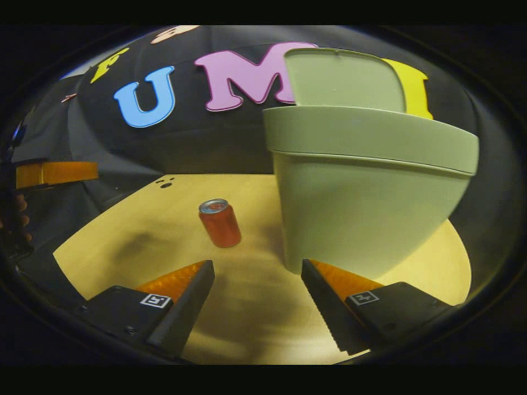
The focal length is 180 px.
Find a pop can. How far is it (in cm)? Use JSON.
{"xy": [220, 223], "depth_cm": 33.5}
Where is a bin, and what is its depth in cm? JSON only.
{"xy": [365, 190], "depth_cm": 13.2}
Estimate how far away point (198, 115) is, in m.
0.501
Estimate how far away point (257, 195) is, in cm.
56.8
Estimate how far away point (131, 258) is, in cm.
37.4
